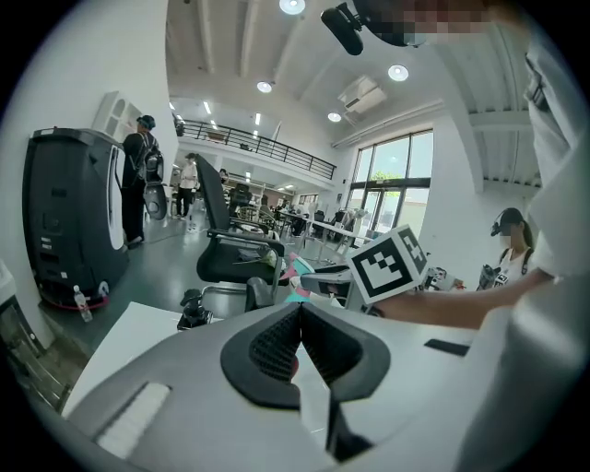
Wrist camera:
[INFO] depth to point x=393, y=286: 13 centimetres
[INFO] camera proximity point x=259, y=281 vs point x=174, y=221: Point x=259, y=281
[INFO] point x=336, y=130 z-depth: 531 centimetres
